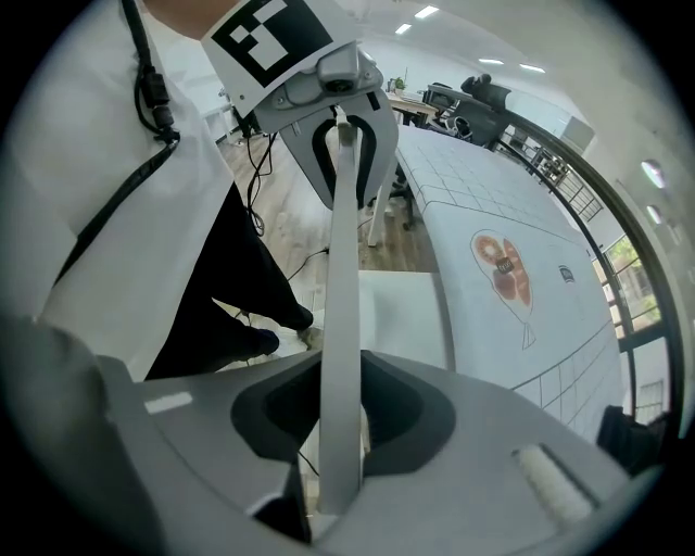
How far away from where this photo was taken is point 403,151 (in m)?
0.38

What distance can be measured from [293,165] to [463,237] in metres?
2.12

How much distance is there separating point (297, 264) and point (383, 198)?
0.68 m

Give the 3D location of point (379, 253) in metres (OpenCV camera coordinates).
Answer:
(0.232, -0.139, 1.128)

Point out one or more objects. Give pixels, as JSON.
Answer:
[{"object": "rail", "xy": [339, 316]}]

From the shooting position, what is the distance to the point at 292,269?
1.05 m

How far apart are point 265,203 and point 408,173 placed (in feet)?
4.71

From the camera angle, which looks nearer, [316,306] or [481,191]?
[481,191]

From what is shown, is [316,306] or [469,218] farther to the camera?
[316,306]

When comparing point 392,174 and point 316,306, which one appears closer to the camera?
point 392,174

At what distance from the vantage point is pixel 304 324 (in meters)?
0.79

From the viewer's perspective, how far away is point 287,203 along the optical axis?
54.01 inches

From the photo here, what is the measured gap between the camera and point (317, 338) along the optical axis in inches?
33.16

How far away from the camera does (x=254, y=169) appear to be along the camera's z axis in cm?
171.7

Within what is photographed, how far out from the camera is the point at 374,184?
15.7cm

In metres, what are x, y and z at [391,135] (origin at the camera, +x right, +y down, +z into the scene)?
(0.041, -0.124, 0.120)

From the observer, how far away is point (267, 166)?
68.59 inches

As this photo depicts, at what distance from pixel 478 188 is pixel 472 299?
31.9cm
